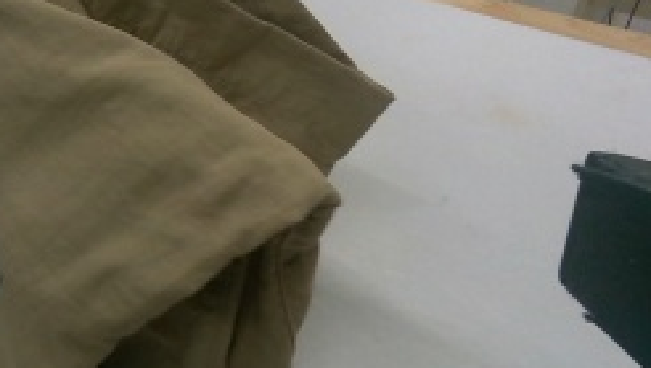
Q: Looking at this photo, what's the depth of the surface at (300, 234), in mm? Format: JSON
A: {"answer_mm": 147}
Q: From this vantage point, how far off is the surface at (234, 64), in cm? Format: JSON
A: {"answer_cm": 16.7}
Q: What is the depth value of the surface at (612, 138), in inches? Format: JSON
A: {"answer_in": 13.2}
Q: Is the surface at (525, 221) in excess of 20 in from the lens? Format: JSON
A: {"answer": false}
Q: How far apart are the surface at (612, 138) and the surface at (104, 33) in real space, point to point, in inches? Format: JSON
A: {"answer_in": 11.4}
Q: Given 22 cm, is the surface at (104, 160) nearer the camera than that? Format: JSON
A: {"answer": true}
